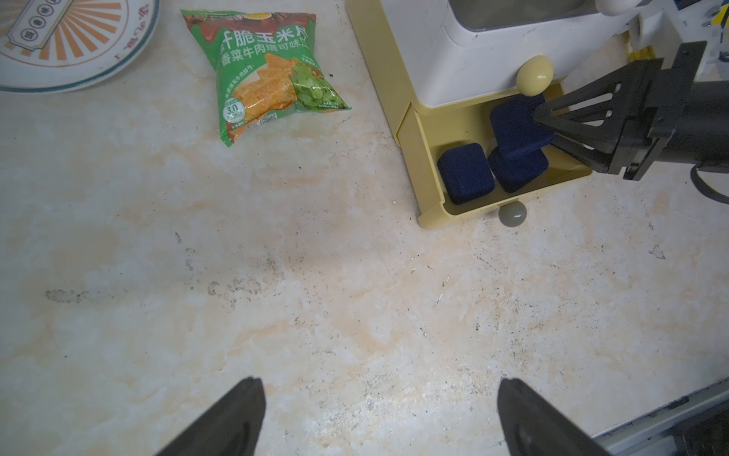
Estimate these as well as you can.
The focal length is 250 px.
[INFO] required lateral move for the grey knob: right
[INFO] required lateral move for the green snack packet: left
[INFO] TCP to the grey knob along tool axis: 20 centimetres
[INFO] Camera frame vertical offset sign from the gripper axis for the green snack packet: up
